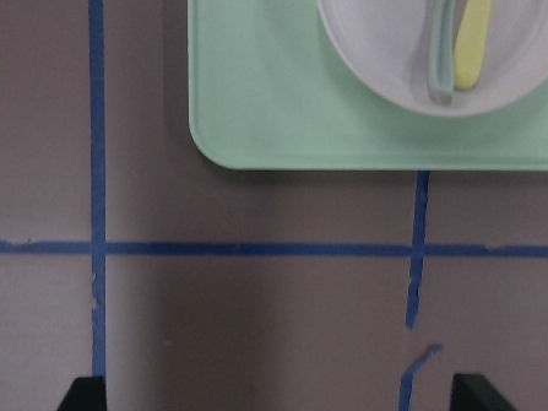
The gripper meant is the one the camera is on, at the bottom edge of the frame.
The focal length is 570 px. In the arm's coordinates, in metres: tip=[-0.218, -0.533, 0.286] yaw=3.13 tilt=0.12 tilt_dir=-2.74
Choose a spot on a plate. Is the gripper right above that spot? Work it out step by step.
Plate: pixel (374, 3)
Going straight down, the gripper lands at: (219, 248)
Error right in the image ≈ 0.111 m
Error up in the image ≈ 0.170 m
Image right, in the arm's axes = (cos(yaw), sin(yaw)) = (cos(3.13), sin(3.13)) = (-1.000, 0.012)
Image up, in the arm's axes = (-sin(yaw), cos(yaw)) = (-0.012, -1.000)
Move = error right * image right + error up * image up = 0.111 * (-1.000, 0.012) + 0.170 * (-0.012, -1.000) = (-0.113, -0.169) m
Target = tip + move = (-0.218, -0.533) + (-0.113, -0.169) = (-0.331, -0.702) m
Length of the move = sqrt((-0.113)^2 + (-0.169)^2) = 0.203 m
Lined up (within 0.02 m)? 0.203 >= 0.02, so no
